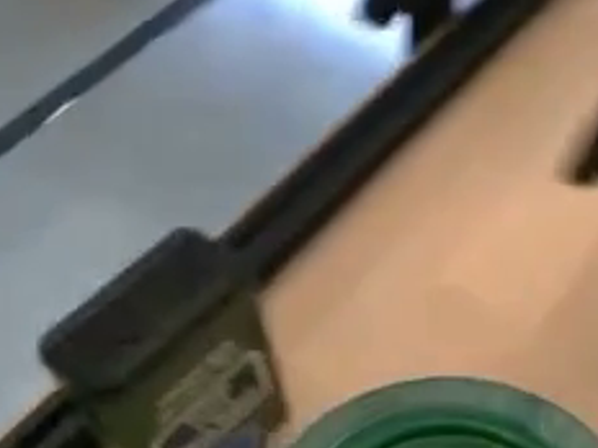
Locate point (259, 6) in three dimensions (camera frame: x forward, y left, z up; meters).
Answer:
(2.063, 0.089, 0.507)

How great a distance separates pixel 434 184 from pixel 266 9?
1.759 m

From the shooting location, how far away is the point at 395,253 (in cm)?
34.1

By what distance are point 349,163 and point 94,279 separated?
1191 millimetres

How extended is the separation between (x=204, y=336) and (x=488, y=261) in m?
0.143

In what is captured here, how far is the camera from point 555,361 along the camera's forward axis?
295mm

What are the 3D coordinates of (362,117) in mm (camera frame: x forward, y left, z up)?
(382, -29, 47)

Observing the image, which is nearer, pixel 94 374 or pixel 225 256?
pixel 94 374

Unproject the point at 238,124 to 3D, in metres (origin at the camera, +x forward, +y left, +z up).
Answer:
(1.749, 0.119, 0.196)

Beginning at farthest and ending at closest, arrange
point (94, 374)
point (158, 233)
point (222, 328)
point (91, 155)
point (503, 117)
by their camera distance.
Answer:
point (91, 155) → point (158, 233) → point (503, 117) → point (222, 328) → point (94, 374)

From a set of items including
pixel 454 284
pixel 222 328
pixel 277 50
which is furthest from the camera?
pixel 277 50

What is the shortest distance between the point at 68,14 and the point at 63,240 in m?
0.780

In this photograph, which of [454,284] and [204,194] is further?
[204,194]

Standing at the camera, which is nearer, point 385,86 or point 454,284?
point 454,284

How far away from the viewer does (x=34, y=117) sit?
1.853 metres

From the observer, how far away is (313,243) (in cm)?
35.1

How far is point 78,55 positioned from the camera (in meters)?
2.001

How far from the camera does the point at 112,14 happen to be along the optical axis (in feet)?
6.932

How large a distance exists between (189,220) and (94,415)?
1342mm

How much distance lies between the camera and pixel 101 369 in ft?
0.719

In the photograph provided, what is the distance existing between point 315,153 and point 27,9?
1.975 metres

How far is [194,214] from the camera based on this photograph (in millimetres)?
1570

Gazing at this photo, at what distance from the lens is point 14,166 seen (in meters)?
1.746
